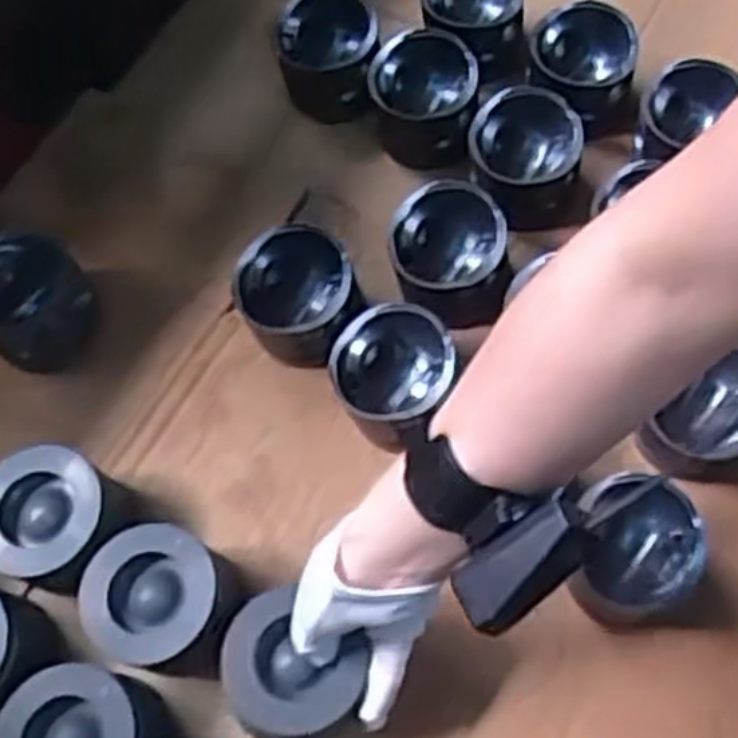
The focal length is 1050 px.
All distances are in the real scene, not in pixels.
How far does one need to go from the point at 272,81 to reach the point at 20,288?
0.896 feet

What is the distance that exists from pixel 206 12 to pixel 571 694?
654 millimetres

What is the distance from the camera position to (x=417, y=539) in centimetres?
52.7

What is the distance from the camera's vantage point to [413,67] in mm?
820

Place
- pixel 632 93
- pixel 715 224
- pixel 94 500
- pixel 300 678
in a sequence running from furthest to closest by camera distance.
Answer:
1. pixel 632 93
2. pixel 94 500
3. pixel 300 678
4. pixel 715 224

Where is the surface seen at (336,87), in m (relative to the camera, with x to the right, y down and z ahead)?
(-0.025, -0.227, 0.829)

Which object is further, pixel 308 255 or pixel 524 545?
pixel 308 255

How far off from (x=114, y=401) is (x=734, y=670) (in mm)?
481

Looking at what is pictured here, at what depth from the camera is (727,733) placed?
679 mm

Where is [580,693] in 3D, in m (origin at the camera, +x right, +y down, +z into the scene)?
(0.139, 0.208, 0.694)

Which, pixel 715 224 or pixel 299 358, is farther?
pixel 299 358

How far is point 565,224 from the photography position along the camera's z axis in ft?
2.64

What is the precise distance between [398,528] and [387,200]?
1.238 feet

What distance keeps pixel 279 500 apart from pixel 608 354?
1.271 feet

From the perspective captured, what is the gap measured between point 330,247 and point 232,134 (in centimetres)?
16.9

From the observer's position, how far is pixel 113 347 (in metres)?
0.83

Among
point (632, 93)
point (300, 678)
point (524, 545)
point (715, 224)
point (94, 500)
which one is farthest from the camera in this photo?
point (632, 93)

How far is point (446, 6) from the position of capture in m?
0.85

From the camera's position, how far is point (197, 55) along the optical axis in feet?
3.01

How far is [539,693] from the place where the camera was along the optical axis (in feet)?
2.29

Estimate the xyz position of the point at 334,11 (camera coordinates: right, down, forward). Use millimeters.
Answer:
(-28, -295, 843)

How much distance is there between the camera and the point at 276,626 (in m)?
0.66
